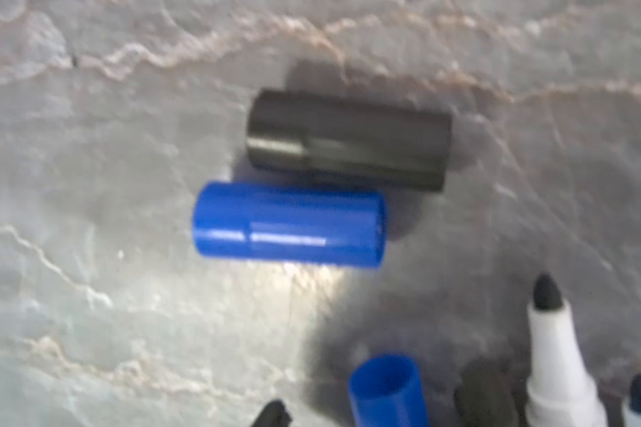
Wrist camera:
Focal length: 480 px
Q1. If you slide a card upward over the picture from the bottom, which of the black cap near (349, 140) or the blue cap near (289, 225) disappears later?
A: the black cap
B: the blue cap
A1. A

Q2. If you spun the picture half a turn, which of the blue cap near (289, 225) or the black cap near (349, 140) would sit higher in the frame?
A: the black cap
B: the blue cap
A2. B

